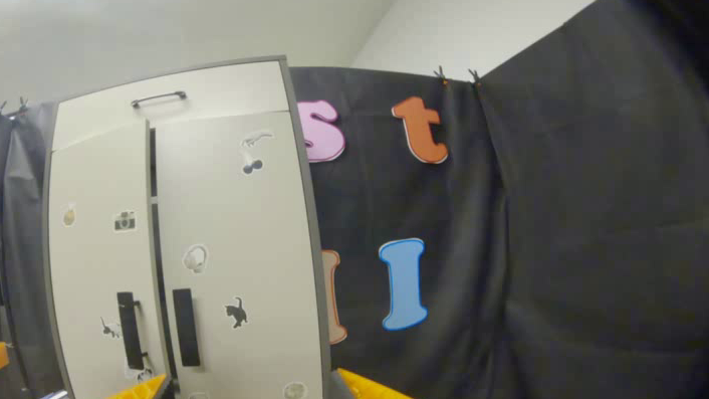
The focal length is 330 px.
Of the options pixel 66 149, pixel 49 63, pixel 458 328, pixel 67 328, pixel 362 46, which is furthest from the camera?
pixel 362 46

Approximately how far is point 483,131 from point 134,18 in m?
2.081

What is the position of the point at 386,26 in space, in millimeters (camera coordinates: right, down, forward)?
(341, -1381, 2000)

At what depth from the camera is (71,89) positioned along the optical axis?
1682 millimetres

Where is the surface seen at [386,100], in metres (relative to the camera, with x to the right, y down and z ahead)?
(0.132, -0.394, 1.094)

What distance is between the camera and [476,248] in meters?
1.034

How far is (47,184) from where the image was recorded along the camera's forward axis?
42.2cm

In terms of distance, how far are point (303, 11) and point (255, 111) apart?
5.983 ft

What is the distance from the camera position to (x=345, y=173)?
962 mm

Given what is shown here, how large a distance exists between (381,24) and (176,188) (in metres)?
2.201

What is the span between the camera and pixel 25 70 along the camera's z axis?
1.213 metres

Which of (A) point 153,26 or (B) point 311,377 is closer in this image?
(B) point 311,377

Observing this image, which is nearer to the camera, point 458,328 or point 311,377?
point 311,377

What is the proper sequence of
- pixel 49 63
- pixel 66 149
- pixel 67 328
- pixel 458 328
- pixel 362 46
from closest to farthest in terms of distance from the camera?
1. pixel 67 328
2. pixel 66 149
3. pixel 458 328
4. pixel 49 63
5. pixel 362 46

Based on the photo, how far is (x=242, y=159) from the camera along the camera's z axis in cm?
55.2

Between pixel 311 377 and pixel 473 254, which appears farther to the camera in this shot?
pixel 473 254

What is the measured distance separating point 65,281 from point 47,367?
24.23 inches

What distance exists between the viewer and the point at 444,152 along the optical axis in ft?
3.599

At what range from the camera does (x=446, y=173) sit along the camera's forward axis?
3.562ft

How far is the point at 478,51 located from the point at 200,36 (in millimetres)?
1768

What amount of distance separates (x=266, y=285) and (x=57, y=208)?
0.452 metres

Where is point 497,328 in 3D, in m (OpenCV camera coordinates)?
(0.565, 0.481, 1.017)

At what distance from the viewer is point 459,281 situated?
39.32 inches
